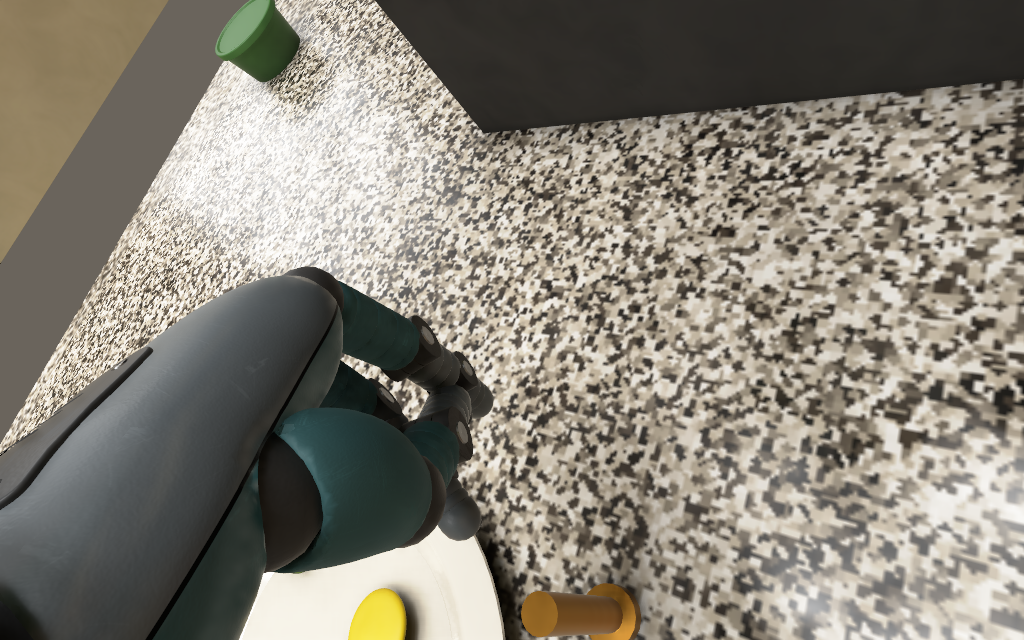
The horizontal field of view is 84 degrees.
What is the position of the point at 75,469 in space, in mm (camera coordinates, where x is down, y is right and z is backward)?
(19, -56, -73)

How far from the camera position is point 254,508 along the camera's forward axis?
3.28 inches

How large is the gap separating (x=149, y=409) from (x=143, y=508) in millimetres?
17

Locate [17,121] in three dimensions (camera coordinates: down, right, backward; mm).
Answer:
(-1551, -3864, -4447)

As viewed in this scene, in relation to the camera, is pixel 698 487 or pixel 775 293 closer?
pixel 698 487

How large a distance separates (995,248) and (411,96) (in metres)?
0.49

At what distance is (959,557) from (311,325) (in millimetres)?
262

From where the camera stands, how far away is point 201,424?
0.08m

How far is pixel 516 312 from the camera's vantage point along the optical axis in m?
0.39

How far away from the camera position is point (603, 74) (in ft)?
1.24

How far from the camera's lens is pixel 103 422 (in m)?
0.08

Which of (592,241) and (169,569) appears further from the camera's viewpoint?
(592,241)

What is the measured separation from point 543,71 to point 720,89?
0.389 ft

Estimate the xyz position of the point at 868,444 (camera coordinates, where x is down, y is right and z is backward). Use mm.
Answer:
(56, 161, -257)

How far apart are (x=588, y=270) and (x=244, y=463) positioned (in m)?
0.31

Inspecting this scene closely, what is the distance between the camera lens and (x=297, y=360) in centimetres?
10.7

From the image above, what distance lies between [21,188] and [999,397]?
6.01 metres

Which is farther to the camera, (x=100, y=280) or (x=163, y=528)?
(x=100, y=280)

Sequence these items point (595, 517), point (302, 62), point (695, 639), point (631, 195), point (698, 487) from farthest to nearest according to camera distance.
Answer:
1. point (302, 62)
2. point (631, 195)
3. point (595, 517)
4. point (698, 487)
5. point (695, 639)

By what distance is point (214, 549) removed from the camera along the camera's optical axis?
7.4 centimetres

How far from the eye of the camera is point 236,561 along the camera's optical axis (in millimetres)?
77

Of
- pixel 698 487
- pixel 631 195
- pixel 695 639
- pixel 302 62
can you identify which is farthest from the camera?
pixel 302 62

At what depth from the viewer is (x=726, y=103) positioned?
36.7cm
